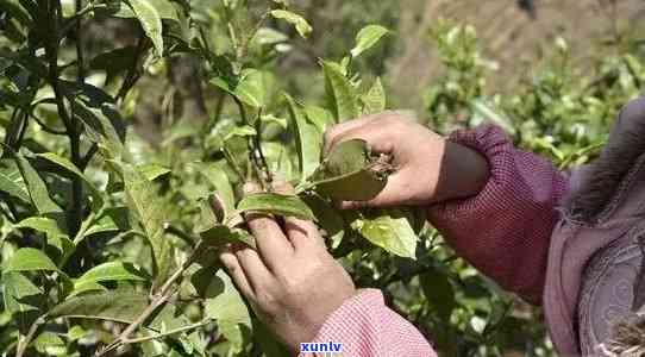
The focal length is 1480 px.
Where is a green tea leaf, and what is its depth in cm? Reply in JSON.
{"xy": [148, 215], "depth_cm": 133.1}
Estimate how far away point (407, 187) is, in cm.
148.0
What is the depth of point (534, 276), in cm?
162.5
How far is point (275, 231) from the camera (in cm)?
134.8
